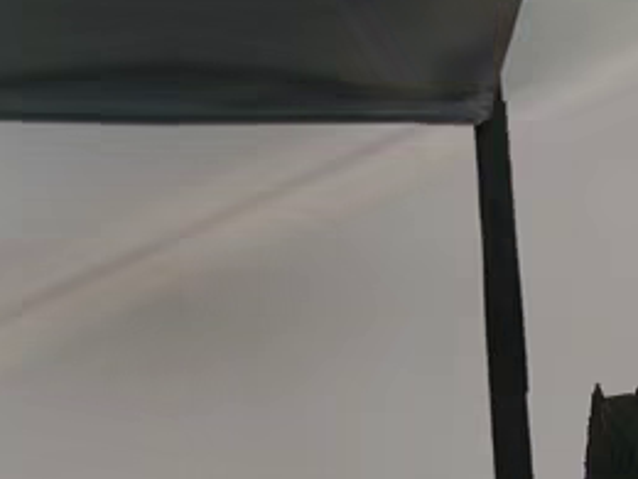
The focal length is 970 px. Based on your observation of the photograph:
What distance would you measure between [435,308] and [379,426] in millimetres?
70

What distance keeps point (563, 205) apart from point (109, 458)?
0.27 m

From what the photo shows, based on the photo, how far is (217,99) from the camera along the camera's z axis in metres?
0.53

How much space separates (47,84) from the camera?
52.3 cm

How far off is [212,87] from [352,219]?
10.1 centimetres

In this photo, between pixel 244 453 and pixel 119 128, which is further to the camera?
pixel 119 128

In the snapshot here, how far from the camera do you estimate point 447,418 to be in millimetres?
454

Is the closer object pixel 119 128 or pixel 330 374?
pixel 330 374

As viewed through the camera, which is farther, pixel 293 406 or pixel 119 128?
pixel 119 128

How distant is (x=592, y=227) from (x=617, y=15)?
0.15m

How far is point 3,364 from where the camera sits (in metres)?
0.46

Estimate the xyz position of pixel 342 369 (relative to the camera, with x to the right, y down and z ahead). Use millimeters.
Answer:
(11, 64, 466)

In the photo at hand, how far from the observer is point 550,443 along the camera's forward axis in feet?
1.47

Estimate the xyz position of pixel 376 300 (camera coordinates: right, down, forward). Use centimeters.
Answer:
(2.9, 3.1, 48.7)

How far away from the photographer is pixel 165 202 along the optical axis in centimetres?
51.3

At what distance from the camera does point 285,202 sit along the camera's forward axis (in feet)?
1.69

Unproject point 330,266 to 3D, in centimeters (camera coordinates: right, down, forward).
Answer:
(0.6, 1.5, 49.6)

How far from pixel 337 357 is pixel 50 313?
0.470 ft

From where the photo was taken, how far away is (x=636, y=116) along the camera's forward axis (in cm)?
55.4

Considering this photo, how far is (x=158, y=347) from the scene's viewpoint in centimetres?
46.9

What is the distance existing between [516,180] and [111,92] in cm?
22.2
